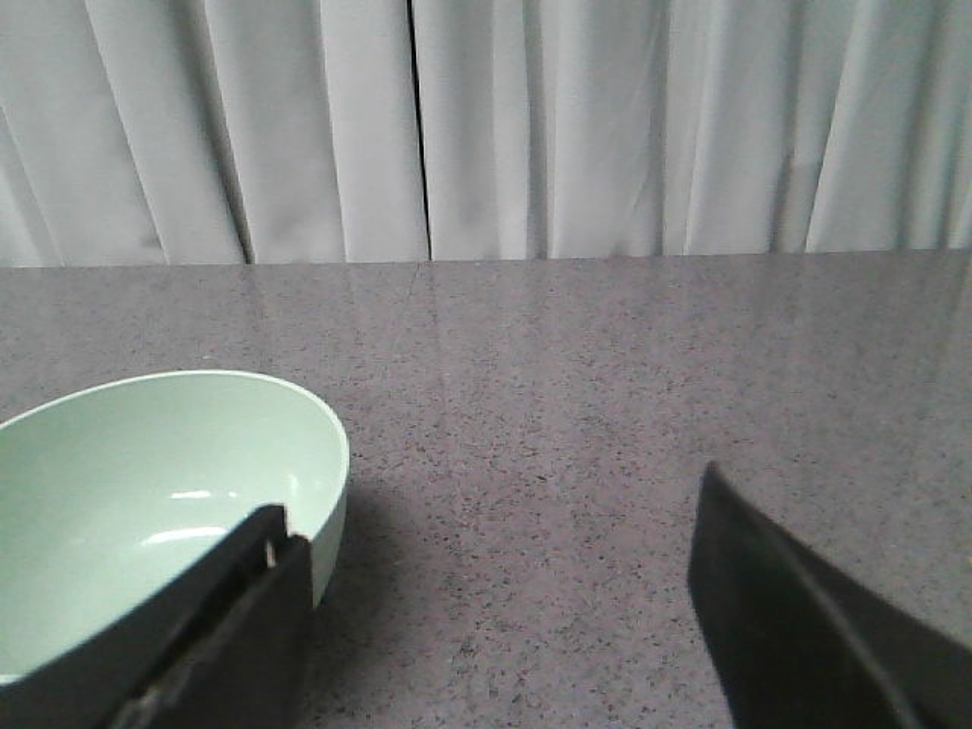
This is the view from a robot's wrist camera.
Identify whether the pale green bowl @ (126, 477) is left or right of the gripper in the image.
left
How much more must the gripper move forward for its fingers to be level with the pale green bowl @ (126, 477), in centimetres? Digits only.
26.9
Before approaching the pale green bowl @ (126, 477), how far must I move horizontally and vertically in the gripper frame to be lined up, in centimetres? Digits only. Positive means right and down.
[-20.3, 14.5]
